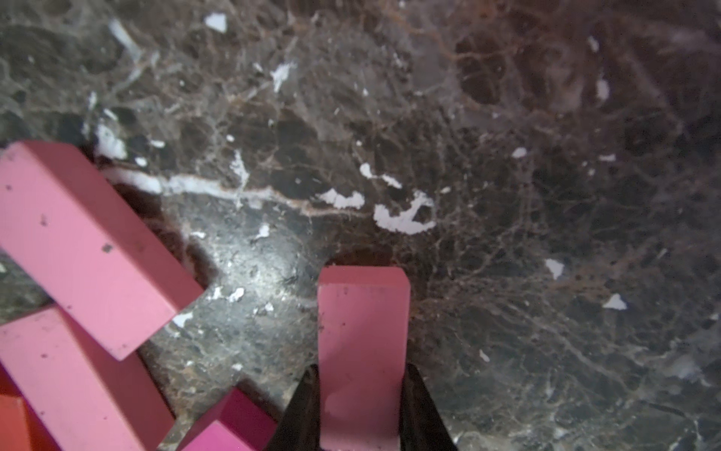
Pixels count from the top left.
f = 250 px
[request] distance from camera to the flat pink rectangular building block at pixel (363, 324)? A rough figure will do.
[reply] approx. 8 cm
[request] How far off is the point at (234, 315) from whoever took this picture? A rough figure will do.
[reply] approx. 10 cm
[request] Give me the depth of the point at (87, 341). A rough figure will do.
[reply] approx. 8 cm
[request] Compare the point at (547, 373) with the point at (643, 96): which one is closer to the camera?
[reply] the point at (643, 96)
